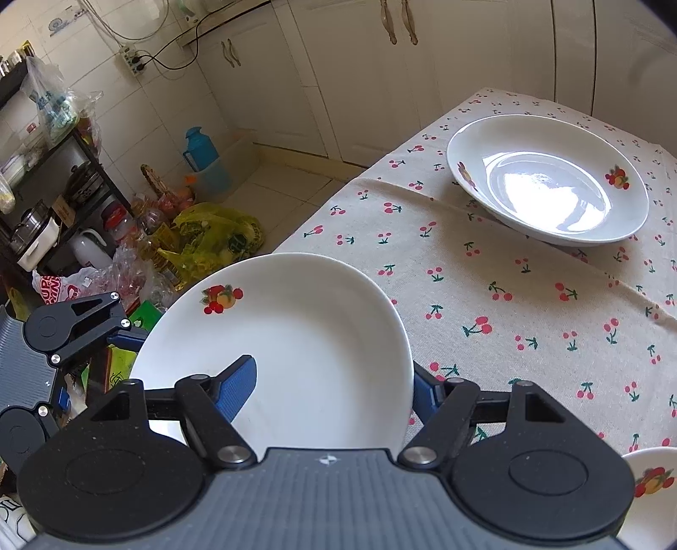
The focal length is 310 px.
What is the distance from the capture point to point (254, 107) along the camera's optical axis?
4.076 ft

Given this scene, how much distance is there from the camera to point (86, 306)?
0.188 m

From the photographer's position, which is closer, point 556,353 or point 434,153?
point 556,353

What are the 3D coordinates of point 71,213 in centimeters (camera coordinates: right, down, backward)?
(-112.4, -34.0, -100.7)

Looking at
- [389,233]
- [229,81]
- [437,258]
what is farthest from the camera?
[229,81]

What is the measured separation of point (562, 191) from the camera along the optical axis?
20.7 centimetres

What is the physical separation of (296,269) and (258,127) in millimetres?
1452

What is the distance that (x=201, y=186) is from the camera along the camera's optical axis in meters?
1.368

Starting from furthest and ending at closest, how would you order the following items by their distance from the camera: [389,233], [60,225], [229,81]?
1. [229,81]
2. [60,225]
3. [389,233]

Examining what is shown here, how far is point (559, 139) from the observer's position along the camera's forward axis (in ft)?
0.719

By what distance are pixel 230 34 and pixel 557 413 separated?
1434mm

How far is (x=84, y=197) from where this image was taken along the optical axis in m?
1.048

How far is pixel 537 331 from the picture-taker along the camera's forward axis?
0.153m

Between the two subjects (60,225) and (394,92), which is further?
(60,225)

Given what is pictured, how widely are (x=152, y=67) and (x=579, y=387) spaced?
1788 millimetres

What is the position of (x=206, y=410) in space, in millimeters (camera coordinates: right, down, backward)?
(-31, 30, -72)

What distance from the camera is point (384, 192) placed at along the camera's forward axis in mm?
264

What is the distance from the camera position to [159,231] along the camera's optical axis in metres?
1.086

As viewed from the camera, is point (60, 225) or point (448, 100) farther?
point (60, 225)

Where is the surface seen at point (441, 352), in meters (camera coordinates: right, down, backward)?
(0.063, 0.034, -0.167)

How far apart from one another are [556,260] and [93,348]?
324mm

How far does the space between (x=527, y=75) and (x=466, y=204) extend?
0.526m

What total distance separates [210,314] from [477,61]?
724 millimetres
